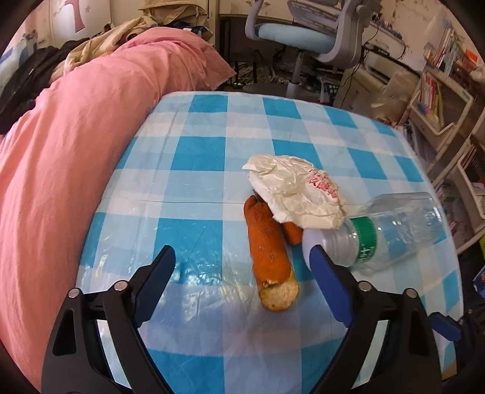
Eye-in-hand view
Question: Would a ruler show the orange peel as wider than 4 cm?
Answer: no

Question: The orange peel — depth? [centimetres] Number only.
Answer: 12.9

